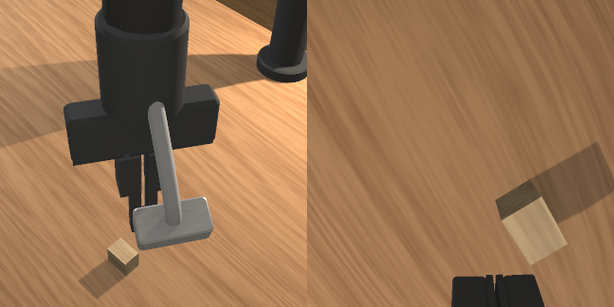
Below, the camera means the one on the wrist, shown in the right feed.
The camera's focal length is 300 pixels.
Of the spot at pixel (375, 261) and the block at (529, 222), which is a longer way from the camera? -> spot at pixel (375, 261)
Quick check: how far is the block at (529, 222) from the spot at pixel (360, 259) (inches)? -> 4.0
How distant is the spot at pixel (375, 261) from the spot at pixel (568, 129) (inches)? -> 5.2
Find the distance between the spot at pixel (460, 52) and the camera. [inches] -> 5.5
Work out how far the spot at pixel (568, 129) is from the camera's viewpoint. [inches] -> 5.8
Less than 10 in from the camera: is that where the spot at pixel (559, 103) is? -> Yes
